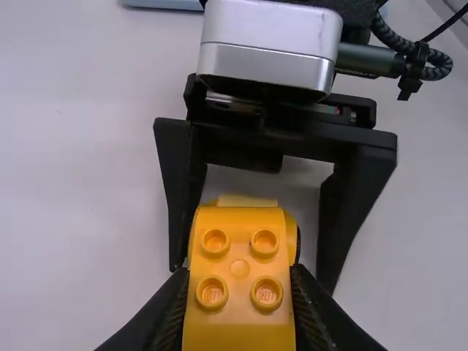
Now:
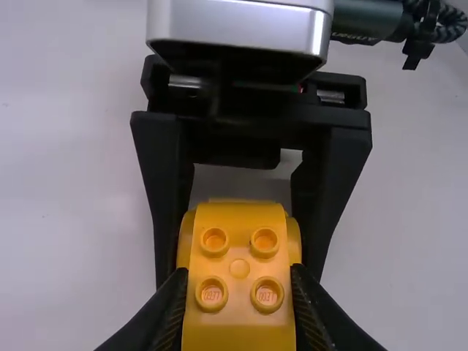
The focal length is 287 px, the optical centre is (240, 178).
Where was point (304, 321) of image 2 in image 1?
on the gripper
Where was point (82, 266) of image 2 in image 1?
[126, 253]
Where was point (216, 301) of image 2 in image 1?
moved
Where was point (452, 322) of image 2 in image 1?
[453, 321]
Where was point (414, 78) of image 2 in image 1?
[431, 96]
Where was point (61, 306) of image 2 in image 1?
[110, 284]
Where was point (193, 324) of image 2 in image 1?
moved
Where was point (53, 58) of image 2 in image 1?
[101, 74]
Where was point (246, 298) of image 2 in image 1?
moved
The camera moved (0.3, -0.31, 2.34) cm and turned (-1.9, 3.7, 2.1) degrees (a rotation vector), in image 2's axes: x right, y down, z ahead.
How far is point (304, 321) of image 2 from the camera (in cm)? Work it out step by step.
Match in image 1: it moves with the camera, so can't triangulate
Depth by eye ≈ 7.3 cm
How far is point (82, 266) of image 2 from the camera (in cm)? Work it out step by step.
Match in image 1: (126, 253)
Lens distortion: small
Corrected for the turn = (126, 253) rotated by (1.9, -3.7, -2.1) degrees = (108, 249)
Parallax in x = 108 − 82 = 26 px
Pixels from centre = 108 − 240 = -132 px
Depth = (focal length × move right − pixels from centre × move ahead) ÷ parallax = (287 × 0.3 − (-132) × 2.34) ÷ 26 = (86.1 − (-308.88)) ÷ 26 = 394.98 ÷ 26 = 15.2 cm
